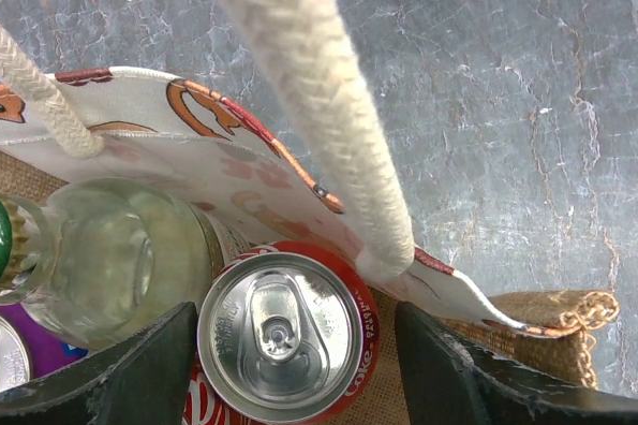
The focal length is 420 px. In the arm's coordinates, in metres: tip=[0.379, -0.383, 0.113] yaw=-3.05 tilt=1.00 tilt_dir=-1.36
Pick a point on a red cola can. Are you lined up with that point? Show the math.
Red cola can: at (288, 327)
Going straight down, the gripper lands at: (294, 310)
Error right in the picture ≈ 0.002 m
Error up in the picture ≈ -0.005 m
Picture right, in the arm's axes = (cos(yaw), sin(yaw)) = (cos(-3.05), sin(-3.05)) = (-0.996, -0.091)
Picture up, in the arm's axes = (-sin(yaw), cos(yaw)) = (0.091, -0.996)
Move = error right · picture right + error up · picture up = 0.002 · (-0.996, -0.091) + (-0.005) · (0.091, -0.996) = (-0.002, 0.005) m
New position = tip + move = (0.379, -0.383) + (-0.002, 0.005) = (0.377, -0.378) m
Distance to move = √((-0.002)² + 0.005²) = 0.005 m
Lined up (within 0.02 m)? 0.005 < 0.02, so yes
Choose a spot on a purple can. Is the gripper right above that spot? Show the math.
Purple can: at (50, 354)
Going straight down, the gripper lands at: (294, 310)
Error right in the picture ≈ -0.088 m
Error up in the picture ≈ -0.016 m
Picture right, in the arm's axes = (cos(yaw), sin(yaw)) = (cos(-3.05), sin(-3.05)) = (-0.996, -0.091)
Picture up, in the arm's axes = (-sin(yaw), cos(yaw)) = (0.091, -0.996)
Move = error right · picture right + error up · picture up = -0.088 · (-0.996, -0.091) + (-0.016) · (0.091, -0.996) = (0.086, 0.024) m
New position = tip + move = (0.379, -0.383) + (0.086, 0.024) = (0.465, -0.359) m
Distance to move = √(0.086² + 0.024²) = 0.089 m
Lined up (within 0.02 m)? 0.089 ≥ 0.02, so no
